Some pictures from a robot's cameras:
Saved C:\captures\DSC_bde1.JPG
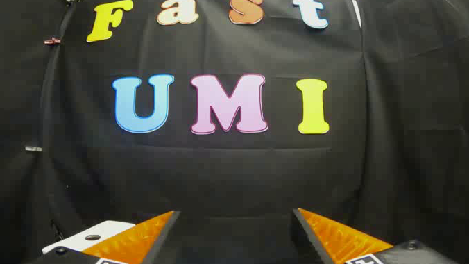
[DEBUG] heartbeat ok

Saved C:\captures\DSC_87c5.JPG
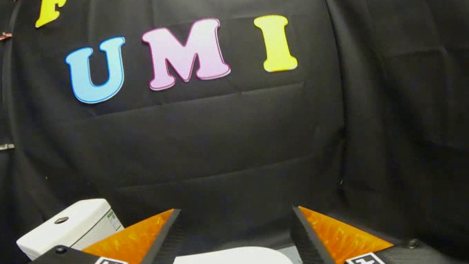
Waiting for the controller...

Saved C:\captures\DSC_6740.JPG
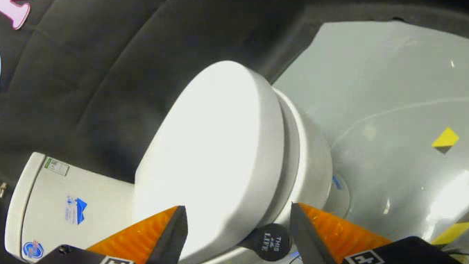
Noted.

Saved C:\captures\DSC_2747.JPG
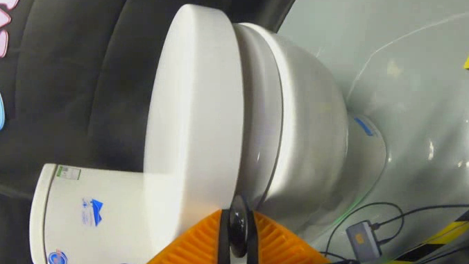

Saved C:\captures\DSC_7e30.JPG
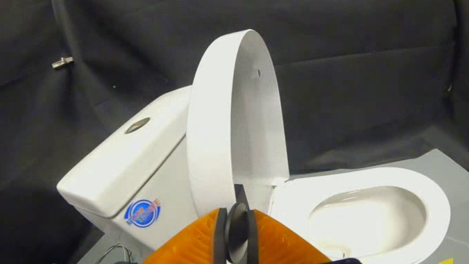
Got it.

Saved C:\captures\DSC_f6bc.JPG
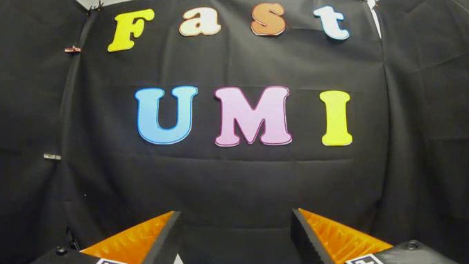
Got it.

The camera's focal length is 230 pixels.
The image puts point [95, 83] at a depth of 1.230 meters.
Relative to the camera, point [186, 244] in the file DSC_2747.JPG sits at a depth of 0.103 meters.
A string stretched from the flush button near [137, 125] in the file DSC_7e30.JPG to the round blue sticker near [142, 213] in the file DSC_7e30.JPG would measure 0.184 meters.
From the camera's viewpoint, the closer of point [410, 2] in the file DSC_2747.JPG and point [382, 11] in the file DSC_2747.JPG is point [410, 2] in the file DSC_2747.JPG.
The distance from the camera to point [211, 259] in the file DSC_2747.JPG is 0.092 meters.
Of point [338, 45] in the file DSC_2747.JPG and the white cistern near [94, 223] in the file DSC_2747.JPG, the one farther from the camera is point [338, 45] in the file DSC_2747.JPG.
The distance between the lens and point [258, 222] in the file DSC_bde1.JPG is 1.043 meters.
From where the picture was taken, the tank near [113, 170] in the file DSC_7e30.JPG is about 0.239 meters away.
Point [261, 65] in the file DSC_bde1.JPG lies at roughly 1.197 meters from the camera.
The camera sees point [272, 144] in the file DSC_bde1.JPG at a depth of 1.090 meters.
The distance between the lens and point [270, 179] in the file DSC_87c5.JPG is 1.059 meters.
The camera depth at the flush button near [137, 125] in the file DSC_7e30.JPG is 0.372 meters.
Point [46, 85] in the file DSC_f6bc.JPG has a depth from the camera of 1.058 meters.
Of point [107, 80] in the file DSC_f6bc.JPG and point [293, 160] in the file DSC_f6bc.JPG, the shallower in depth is point [293, 160] in the file DSC_f6bc.JPG.
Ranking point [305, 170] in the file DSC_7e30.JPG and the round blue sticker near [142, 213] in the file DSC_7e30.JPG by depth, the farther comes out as point [305, 170] in the file DSC_7e30.JPG.
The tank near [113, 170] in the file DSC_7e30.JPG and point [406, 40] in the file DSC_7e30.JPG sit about 1.008 meters from each other.
